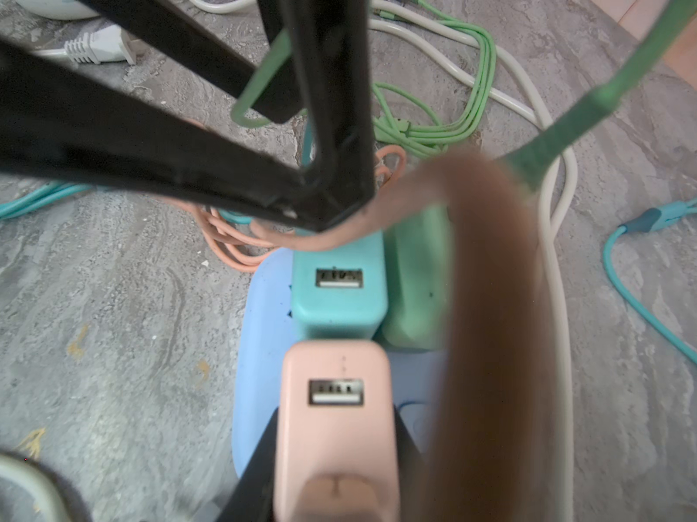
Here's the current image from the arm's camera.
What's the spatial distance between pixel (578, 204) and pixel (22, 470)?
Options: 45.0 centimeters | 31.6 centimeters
31.6 centimeters
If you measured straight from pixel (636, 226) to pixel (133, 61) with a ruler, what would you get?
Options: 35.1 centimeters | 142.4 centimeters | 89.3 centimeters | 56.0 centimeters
35.1 centimeters
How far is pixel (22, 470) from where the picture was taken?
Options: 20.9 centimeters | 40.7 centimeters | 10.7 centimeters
10.7 centimeters
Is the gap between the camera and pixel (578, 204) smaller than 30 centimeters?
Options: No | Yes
Yes
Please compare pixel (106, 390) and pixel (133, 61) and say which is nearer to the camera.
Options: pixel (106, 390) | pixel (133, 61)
pixel (106, 390)
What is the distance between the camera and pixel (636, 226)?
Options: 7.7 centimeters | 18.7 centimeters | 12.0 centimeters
18.7 centimeters
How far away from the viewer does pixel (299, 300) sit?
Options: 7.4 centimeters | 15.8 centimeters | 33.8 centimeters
7.4 centimeters
